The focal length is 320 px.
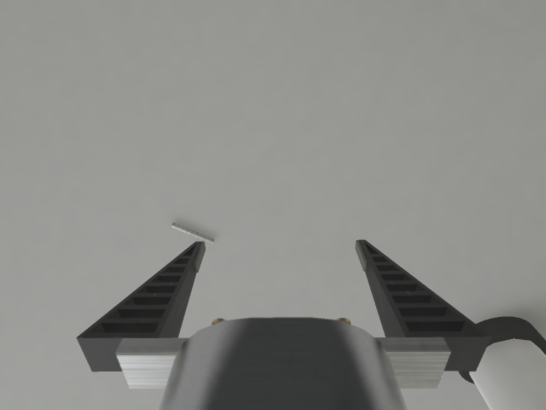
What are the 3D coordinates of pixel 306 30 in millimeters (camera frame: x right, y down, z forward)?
(21, -110, 199)

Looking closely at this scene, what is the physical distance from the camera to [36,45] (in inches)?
7.91

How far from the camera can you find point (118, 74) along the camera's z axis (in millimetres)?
210

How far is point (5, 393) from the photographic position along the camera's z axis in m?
0.38

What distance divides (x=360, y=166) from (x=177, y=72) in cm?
14.7

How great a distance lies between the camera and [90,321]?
0.32 meters

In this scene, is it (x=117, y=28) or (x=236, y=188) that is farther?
(x=236, y=188)

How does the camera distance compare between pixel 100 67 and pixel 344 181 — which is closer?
pixel 100 67

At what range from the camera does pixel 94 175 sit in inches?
9.61

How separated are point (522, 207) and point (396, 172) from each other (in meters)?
0.12

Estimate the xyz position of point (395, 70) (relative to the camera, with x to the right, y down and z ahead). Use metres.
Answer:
(0.082, -0.090, 0.211)

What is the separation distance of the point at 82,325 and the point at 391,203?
0.32 metres

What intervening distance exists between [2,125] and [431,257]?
0.36m

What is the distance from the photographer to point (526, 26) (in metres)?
0.20

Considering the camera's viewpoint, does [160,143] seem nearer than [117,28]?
No

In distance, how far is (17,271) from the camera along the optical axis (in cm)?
28.8

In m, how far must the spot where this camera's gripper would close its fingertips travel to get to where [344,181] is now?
0.11

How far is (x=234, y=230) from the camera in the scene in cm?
27.0

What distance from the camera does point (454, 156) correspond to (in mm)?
241

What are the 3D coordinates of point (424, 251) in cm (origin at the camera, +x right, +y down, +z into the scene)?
(13.6, 4.2, 28.3)

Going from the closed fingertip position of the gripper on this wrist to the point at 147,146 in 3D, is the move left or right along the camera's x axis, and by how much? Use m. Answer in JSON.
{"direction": "left", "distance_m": 0.097}

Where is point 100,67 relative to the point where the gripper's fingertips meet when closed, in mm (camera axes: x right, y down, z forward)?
(-117, -110, 52)

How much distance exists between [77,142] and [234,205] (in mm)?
124

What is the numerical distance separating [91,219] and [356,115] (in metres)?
0.23
